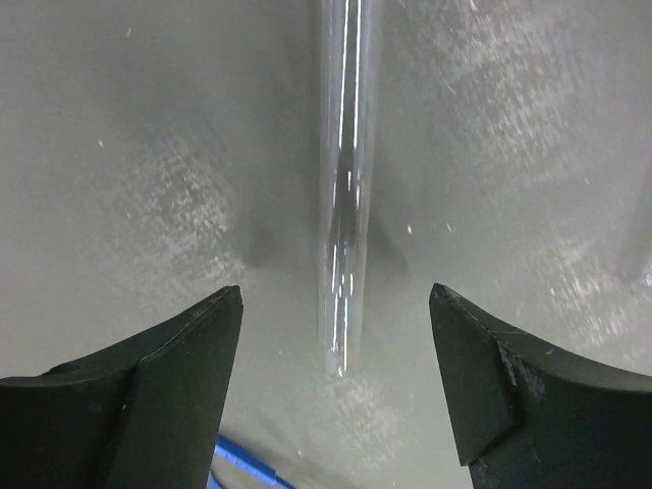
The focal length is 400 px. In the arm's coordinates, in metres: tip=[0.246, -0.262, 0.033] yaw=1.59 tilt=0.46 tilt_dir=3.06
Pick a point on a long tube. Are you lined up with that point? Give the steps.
Long tube: pixel (349, 20)
Spot straight below the gripper: (332, 273)
Offset right in the image: about 0.007 m
Offset up in the image: about 0.092 m
Image right, in the arm's axes = (cos(yaw), sin(yaw)) = (cos(1.59), sin(1.59)) = (-0.019, 1.000)
Image up, in the arm's axes = (-sin(yaw), cos(yaw)) = (-1.000, -0.019)
Move = offset right * image right + offset up * image up = 0.007 * (-0.019, 1.000) + 0.092 * (-1.000, -0.019) = (-0.092, 0.005) m
New position = tip + move = (0.246, -0.262) + (-0.092, 0.005) = (0.154, -0.257) m
Distance to move = sqrt((-0.092)^2 + 0.005^2) = 0.092 m
Lined up (within 0.02 m)? 0.092 >= 0.02, so no
